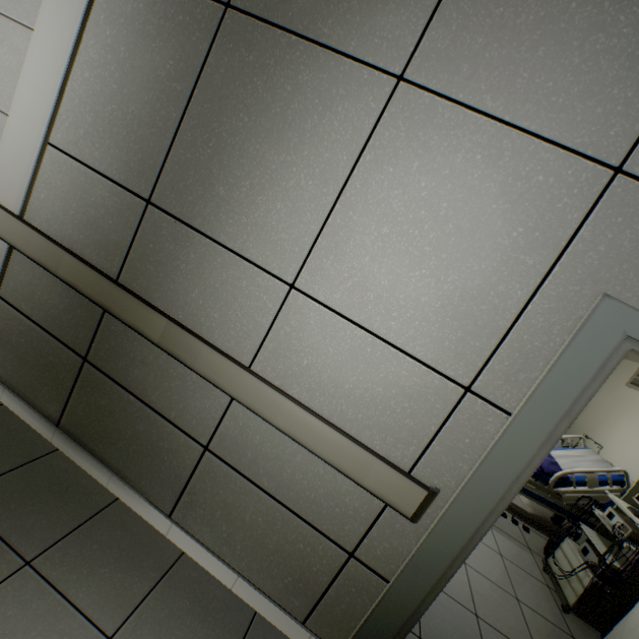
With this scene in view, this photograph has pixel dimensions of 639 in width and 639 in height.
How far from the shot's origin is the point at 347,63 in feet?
4.68

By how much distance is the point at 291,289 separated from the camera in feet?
5.16

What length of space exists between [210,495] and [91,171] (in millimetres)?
1908

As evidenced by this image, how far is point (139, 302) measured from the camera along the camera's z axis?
1.73m

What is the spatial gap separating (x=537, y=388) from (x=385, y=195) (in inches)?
40.2

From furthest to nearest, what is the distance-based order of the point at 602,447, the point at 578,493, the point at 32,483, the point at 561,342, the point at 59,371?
1. the point at 602,447
2. the point at 578,493
3. the point at 59,371
4. the point at 32,483
5. the point at 561,342

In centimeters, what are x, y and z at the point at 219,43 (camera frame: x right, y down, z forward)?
(-48, -133, 157)

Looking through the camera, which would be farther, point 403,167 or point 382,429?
point 382,429

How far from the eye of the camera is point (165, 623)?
1.50m

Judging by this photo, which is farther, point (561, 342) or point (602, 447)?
point (602, 447)

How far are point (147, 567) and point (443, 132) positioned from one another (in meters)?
2.50

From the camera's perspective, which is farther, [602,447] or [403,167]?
[602,447]

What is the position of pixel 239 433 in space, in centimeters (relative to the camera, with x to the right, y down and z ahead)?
(-42, 60, 170)

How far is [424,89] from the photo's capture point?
53.5 inches

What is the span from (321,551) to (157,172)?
2.12 metres

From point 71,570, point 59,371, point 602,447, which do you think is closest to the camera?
point 71,570

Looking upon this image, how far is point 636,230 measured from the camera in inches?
47.9

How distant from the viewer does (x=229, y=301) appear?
1.66m

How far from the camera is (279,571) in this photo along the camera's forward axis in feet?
5.60

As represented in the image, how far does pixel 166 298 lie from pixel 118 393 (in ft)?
2.15

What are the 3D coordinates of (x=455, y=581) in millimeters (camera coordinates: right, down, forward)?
(1117, 2153, 2665)

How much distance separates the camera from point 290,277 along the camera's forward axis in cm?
157

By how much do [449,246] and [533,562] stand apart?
4.04m
